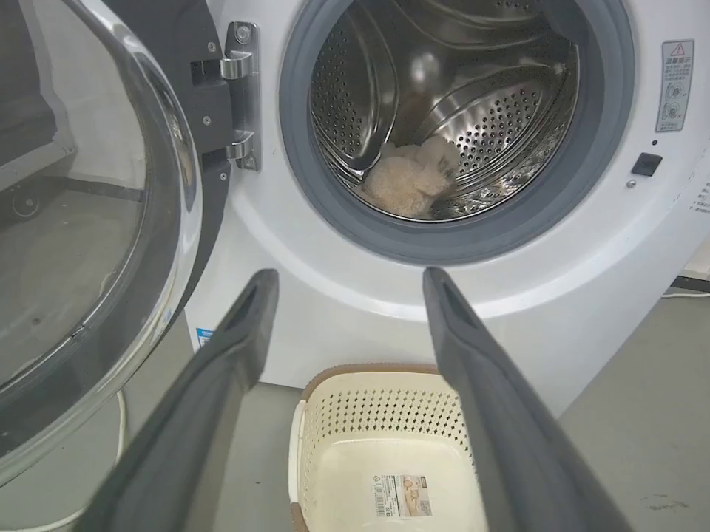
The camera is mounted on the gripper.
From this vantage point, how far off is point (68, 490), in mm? around 482 millimeters
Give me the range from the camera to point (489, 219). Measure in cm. around 45.5 centimeters
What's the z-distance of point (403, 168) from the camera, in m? around 0.547 meters
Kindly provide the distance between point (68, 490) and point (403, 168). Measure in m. around 0.649 meters
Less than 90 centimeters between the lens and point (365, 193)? yes
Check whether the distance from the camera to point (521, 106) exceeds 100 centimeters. no
